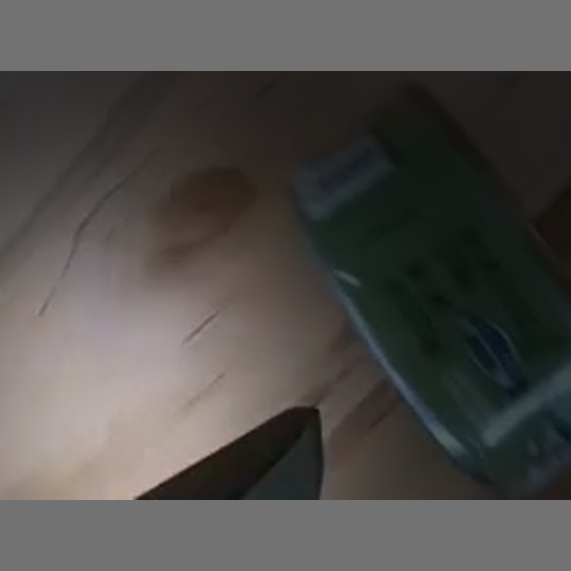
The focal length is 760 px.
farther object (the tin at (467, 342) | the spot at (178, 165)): spot at (178, 165)
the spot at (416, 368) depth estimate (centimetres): 12.2
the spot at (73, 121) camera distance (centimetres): 19.6
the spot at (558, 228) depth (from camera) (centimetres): 19.9
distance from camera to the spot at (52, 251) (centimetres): 20.3
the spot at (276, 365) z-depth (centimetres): 21.0
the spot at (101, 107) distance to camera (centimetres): 19.5
